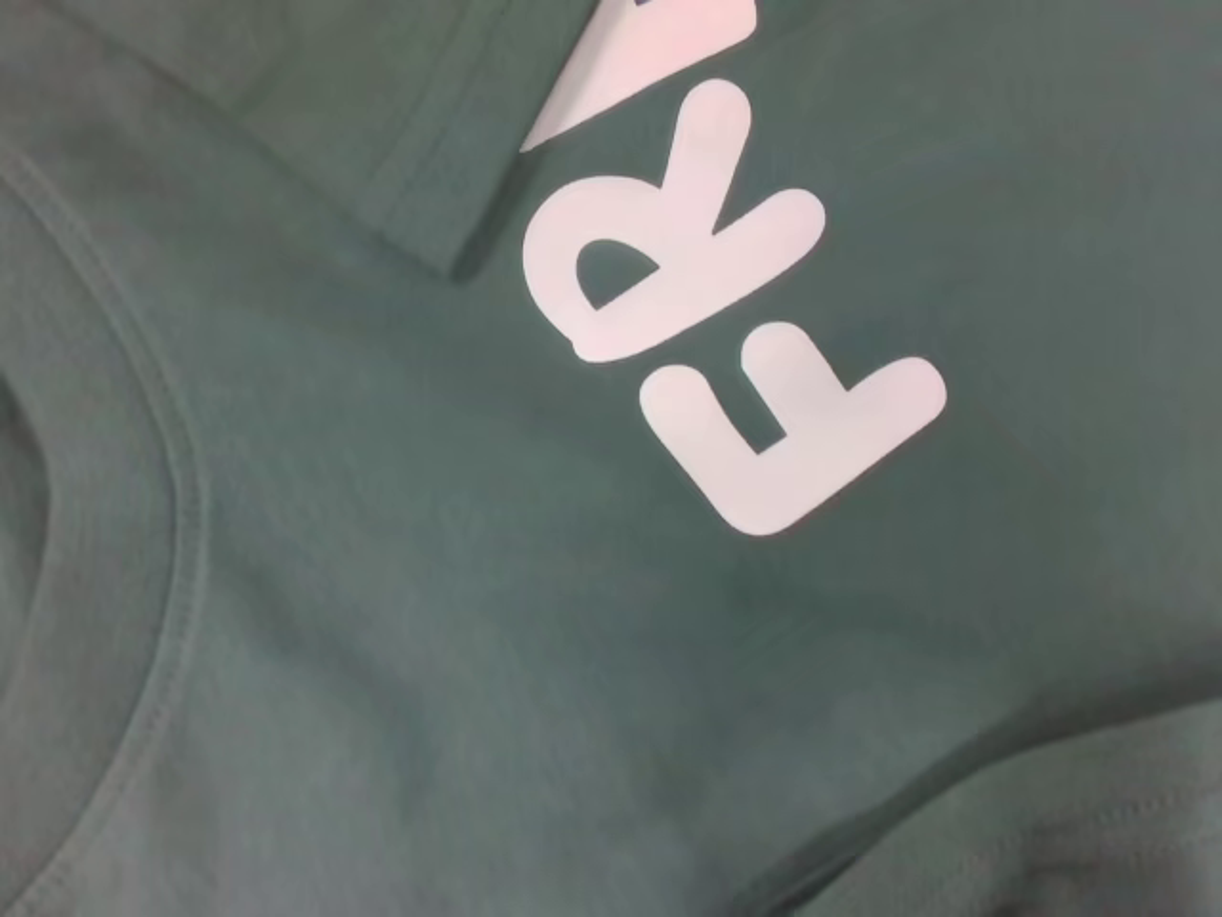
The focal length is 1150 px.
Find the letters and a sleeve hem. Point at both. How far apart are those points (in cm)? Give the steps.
Letters: at (787, 379), depth ≈ 20.9 cm
Sleeve hem: at (459, 144), depth ≈ 20.7 cm
Offset in the image plane ≈ 7.2 cm
Depth offset = 20.9 − 20.7 = 0.2 cm
Total distance = √(offset in the image plane² + depth offset²) = √(7.2² + 0.2²) = 7.2 cm
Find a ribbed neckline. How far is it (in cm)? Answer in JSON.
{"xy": [134, 535], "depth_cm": 20.1}
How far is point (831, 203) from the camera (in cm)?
21.1
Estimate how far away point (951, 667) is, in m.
0.20
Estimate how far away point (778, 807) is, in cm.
20.2
